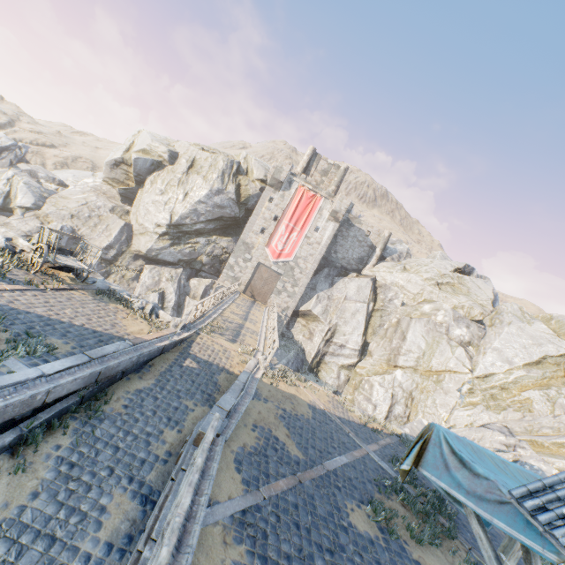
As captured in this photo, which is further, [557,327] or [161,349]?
[557,327]

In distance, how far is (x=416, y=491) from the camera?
9.80 meters

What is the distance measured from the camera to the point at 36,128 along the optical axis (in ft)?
176

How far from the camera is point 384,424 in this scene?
1409 centimetres

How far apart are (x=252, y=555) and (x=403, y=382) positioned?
22284mm

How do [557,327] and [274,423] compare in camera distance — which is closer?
[274,423]

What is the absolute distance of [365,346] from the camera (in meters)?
29.4

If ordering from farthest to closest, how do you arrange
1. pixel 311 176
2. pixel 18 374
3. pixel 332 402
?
pixel 311 176, pixel 332 402, pixel 18 374

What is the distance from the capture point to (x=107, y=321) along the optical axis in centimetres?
1018

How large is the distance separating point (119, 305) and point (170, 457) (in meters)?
7.10

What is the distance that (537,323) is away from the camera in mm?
23109

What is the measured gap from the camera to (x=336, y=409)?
43.6ft

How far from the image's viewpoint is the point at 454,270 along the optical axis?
1326 inches

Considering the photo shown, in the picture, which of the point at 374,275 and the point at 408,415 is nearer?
the point at 408,415

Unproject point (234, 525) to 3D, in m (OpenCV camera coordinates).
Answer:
(-0.90, 4.53, 5.26)

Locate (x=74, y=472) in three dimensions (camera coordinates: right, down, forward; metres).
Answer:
(-4.46, 4.08, 6.06)

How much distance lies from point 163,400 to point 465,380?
22.2 meters

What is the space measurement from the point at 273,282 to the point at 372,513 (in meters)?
25.3

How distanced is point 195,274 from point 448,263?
3051 centimetres

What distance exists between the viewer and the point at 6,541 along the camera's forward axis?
15.5ft

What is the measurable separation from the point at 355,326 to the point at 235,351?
764 inches

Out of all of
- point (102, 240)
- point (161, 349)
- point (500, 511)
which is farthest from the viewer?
point (102, 240)

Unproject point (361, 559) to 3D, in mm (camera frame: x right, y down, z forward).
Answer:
(1668, 5844, 5965)
